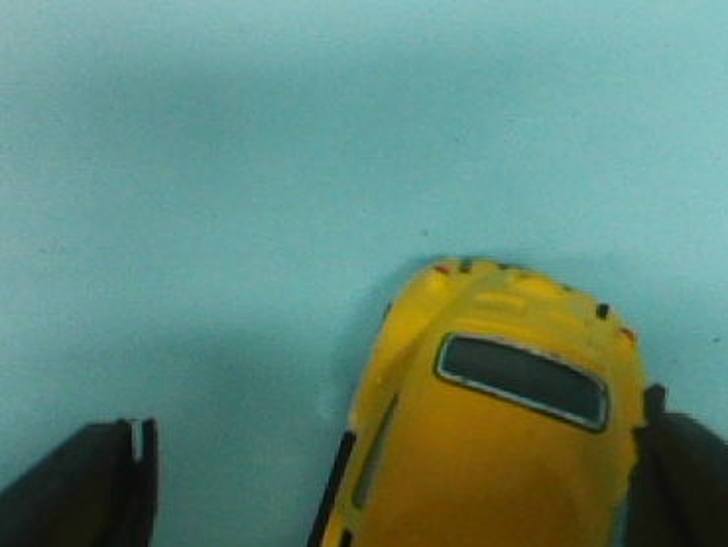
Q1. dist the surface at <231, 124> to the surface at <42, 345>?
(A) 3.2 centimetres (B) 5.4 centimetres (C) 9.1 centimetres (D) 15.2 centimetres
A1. B

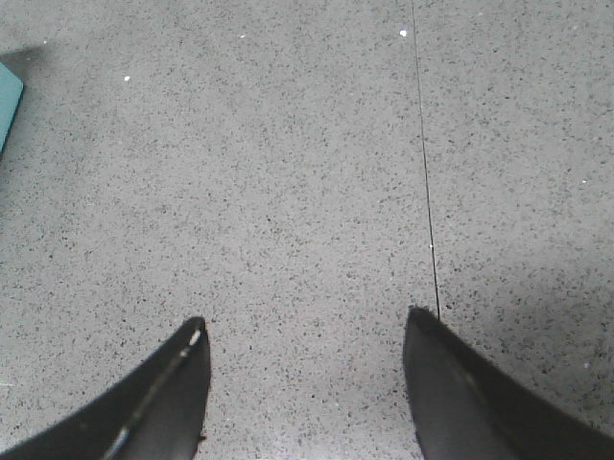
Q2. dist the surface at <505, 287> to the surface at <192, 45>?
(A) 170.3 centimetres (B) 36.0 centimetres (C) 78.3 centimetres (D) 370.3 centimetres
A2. B

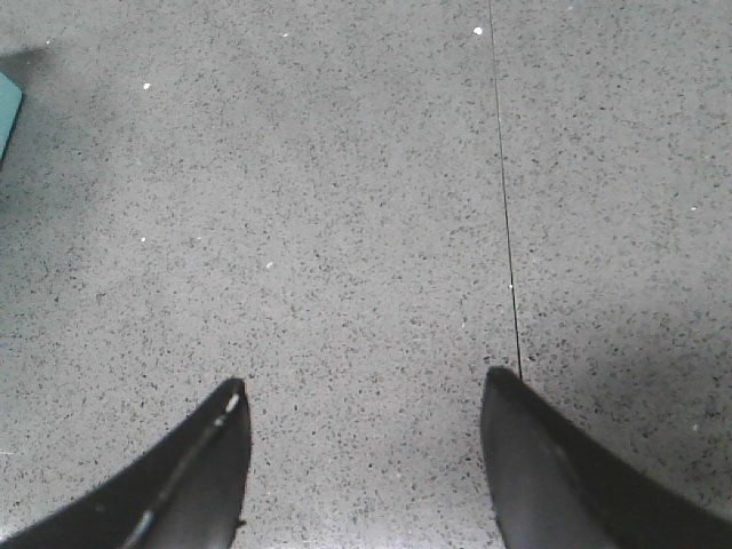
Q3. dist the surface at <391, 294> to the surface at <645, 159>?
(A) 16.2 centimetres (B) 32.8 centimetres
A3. A

